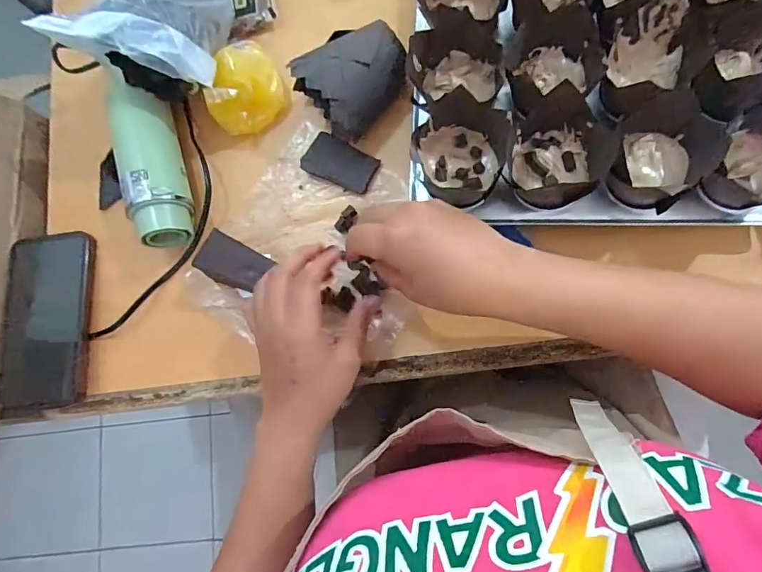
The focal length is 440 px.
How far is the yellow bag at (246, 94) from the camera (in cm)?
41.5
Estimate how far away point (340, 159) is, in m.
0.41
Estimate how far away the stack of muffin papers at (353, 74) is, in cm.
39.6
